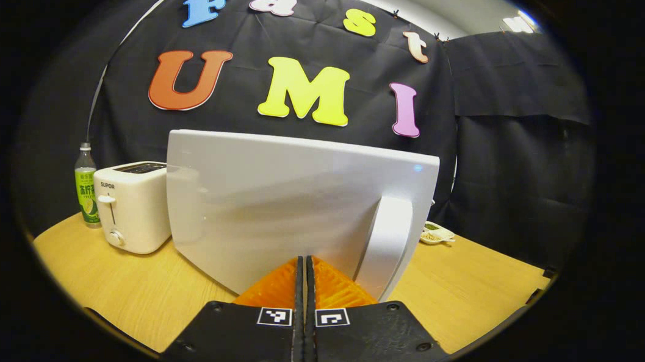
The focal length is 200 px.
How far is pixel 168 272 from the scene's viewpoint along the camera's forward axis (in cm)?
19.7

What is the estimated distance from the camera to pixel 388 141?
76.0 centimetres

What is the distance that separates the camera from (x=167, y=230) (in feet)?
0.898

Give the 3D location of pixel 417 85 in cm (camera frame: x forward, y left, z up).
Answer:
(78.5, -48.5, 53.2)

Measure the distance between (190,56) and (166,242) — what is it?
706mm

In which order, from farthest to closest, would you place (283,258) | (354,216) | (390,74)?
(390,74)
(283,258)
(354,216)

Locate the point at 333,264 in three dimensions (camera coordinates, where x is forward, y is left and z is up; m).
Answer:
(0.143, -0.010, -0.076)

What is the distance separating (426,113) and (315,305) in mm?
1003

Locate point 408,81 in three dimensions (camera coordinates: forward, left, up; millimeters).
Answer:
(770, -430, 539)

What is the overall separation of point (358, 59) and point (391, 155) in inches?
32.18

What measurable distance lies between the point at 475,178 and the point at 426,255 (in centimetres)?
70.4

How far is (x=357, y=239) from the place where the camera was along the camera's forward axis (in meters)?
0.137

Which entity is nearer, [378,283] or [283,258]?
[378,283]

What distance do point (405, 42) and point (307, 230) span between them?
3.924 ft

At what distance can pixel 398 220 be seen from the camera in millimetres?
118

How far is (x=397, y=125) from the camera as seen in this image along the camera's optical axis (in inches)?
29.87

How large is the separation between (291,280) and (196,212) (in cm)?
15.4

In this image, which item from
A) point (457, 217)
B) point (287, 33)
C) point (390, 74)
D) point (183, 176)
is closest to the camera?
point (183, 176)

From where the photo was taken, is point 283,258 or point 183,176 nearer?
point 283,258

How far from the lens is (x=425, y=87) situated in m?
0.801

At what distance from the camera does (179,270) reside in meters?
0.214

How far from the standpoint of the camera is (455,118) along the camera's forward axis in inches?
34.81

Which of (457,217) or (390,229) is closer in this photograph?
(390,229)
